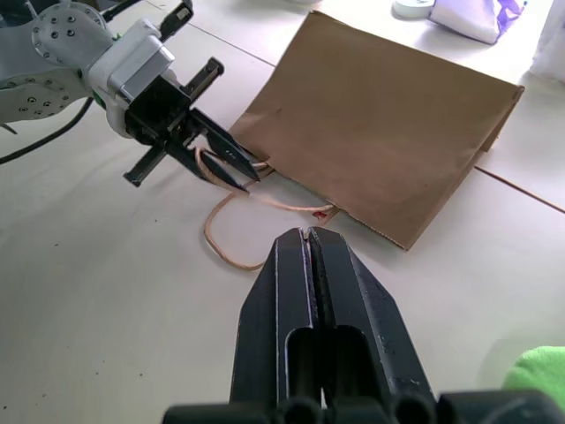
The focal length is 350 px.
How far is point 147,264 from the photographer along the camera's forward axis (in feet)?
0.853

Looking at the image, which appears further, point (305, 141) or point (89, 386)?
point (305, 141)

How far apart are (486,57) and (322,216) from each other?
300 mm

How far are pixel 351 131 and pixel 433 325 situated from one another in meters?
0.164

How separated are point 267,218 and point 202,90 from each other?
4.70 inches

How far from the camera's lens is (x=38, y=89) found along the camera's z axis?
0.254m

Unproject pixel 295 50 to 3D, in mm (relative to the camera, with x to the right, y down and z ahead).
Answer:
(16, -156, 334)

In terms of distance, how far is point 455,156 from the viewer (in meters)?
0.257

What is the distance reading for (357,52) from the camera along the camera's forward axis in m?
0.310

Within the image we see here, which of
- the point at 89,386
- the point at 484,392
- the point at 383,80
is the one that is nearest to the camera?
the point at 484,392

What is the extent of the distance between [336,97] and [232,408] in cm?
29.6

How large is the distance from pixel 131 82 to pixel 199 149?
0.070 metres

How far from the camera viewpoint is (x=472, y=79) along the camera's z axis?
0.878ft

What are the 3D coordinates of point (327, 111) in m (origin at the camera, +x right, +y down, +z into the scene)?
(0.043, -0.090, 0.309)

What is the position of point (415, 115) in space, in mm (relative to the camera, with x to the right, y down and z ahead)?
(110, -78, 279)

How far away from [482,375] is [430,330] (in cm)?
3.4

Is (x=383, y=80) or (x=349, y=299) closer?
(x=349, y=299)

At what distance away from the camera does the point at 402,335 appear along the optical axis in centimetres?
6.3

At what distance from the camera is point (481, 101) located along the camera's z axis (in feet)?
0.861

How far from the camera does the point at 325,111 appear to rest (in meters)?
0.310

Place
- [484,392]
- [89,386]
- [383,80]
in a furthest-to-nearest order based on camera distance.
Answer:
[383,80] > [89,386] > [484,392]

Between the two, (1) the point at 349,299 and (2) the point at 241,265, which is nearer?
(1) the point at 349,299

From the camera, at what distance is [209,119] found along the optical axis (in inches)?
11.28
